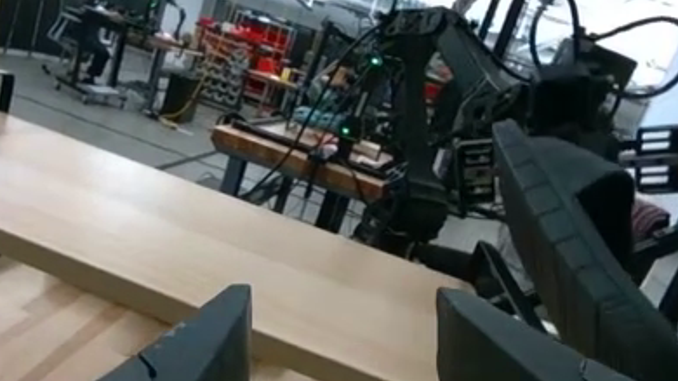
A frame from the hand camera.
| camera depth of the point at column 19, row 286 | 48 cm. |
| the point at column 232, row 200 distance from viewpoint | 42 cm. |
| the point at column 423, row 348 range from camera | 28 cm. |
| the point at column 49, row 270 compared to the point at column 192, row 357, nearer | The point at column 192, row 357. |
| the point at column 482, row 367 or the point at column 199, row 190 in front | The point at column 482, row 367. |
